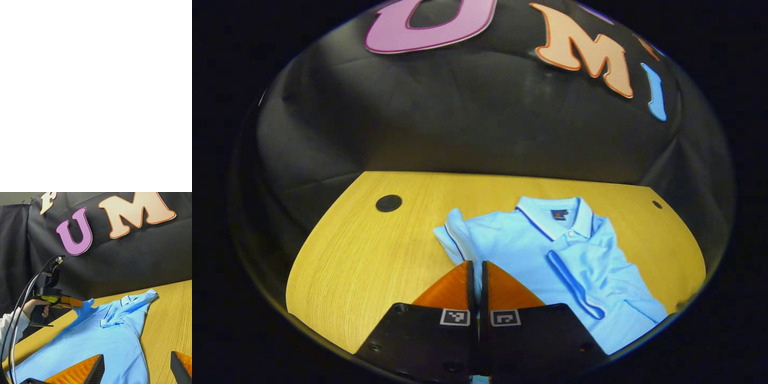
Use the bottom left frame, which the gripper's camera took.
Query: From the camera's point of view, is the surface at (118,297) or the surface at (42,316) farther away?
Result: The surface at (118,297) sits farther back.
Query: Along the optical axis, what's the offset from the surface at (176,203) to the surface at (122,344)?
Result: Just about -17.6 centimeters.
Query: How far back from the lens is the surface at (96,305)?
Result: Around 72.1 centimeters.
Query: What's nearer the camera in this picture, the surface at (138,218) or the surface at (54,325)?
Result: The surface at (138,218) is the nearer one.
